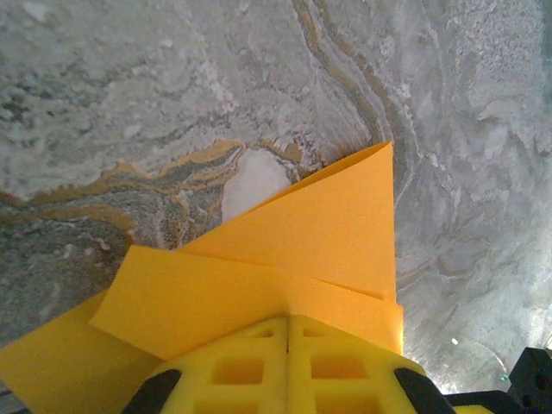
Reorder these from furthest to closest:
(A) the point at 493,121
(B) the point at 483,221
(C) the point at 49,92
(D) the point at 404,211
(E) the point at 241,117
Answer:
1. (B) the point at 483,221
2. (A) the point at 493,121
3. (D) the point at 404,211
4. (E) the point at 241,117
5. (C) the point at 49,92

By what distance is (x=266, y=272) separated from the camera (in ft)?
0.26

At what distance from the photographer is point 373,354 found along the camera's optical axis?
0.07m

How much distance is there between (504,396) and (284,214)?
141mm

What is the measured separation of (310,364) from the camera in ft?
0.22

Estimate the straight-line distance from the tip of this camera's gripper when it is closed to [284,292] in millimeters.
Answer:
17

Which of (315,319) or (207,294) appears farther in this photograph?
(315,319)

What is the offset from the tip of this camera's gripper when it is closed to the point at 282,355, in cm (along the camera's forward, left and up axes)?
(-2.5, 0.1, 0.5)

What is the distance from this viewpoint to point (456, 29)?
0.360 ft

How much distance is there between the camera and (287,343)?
73 millimetres

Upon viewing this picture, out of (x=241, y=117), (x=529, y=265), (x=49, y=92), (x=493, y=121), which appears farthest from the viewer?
(x=529, y=265)

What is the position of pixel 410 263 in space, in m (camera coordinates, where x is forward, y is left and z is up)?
(0.132, -0.051, -0.022)

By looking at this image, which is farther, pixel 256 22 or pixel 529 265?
pixel 529 265

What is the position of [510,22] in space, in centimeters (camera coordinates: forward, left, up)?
(13.2, -9.1, 7.3)

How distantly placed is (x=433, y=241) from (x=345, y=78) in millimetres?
87

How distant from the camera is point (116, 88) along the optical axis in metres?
0.05

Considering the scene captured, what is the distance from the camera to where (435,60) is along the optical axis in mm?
107

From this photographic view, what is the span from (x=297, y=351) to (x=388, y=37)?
0.08m

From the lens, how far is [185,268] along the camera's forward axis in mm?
66

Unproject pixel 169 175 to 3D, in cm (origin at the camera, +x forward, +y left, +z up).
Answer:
(6.2, 2.0, 0.6)

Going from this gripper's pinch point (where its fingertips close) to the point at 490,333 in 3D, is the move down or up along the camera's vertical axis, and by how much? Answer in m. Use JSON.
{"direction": "down", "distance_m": 0.055}

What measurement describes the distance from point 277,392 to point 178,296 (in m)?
0.03

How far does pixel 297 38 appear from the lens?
0.235 ft

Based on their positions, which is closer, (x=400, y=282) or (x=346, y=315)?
(x=346, y=315)

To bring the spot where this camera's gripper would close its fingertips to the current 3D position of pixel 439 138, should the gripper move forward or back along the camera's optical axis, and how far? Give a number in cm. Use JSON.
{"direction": "forward", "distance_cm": 2.8}

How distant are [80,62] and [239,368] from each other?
6.4cm
